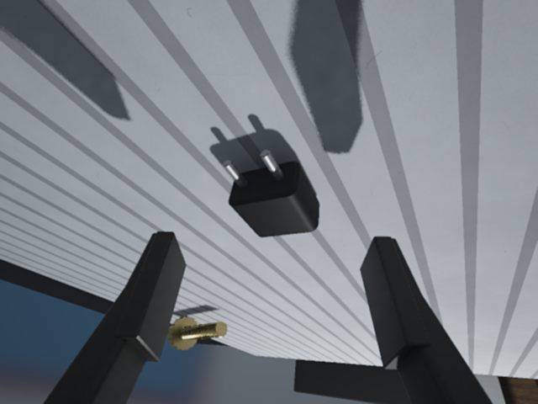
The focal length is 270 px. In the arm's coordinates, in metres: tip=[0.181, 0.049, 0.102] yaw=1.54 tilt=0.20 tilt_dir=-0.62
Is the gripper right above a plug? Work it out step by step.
Plug: pixel (274, 198)
Going straight down, the gripper lands at: (278, 212)
Error right in the image ≈ -0.002 m
Error up in the image ≈ 0.010 m
Image right, in the arm's axes = (cos(yaw), sin(yaw)) = (cos(1.54), sin(1.54)) = (0.031, 1.000)
Image up, in the arm's axes = (-sin(yaw), cos(yaw)) = (-1.000, 0.031)
Move = error right * image right + error up * image up = -0.002 * (0.031, 1.000) + 0.010 * (-1.000, 0.031) = (-0.010, -0.002) m
New position = tip + move = (0.181, 0.049) + (-0.010, -0.002) = (0.171, 0.047) m
Length of the move = sqrt((-0.010)^2 + (-0.002)^2) = 0.010 m
Lined up (within 0.02 m)? 0.010 < 0.02, so yes
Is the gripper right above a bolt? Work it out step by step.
Bolt: pixel (193, 332)
Going straight down, the gripper lands at: (278, 212)
Error right in the image ≈ -0.114 m
Error up in the image ≈ -0.329 m
Image right, in the arm's axes = (cos(yaw), sin(yaw)) = (cos(1.54), sin(1.54)) = (0.031, 1.000)
Image up, in the arm's axes = (-sin(yaw), cos(yaw)) = (-1.000, 0.031)
Move = error right * image right + error up * image up = -0.114 * (0.031, 1.000) + (-0.329) * (-1.000, 0.031) = (0.325, -0.124) m
New position = tip + move = (0.181, 0.049) + (0.325, -0.124) = (0.506, -0.075) m
Length of the move = sqrt(0.325^2 + (-0.124)^2) = 0.348 m
Lined up (within 0.02 m)? 0.348 >= 0.02, so no
